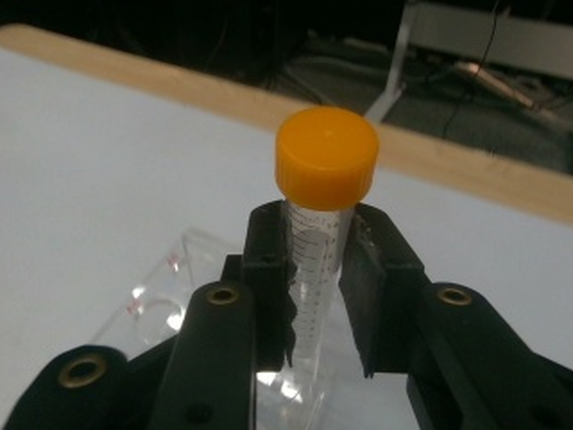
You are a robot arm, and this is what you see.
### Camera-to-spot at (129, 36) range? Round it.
about 1.46 meters

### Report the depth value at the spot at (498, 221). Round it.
about 0.28 meters

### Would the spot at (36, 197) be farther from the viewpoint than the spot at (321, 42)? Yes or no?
no

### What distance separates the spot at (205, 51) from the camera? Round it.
about 1.50 meters

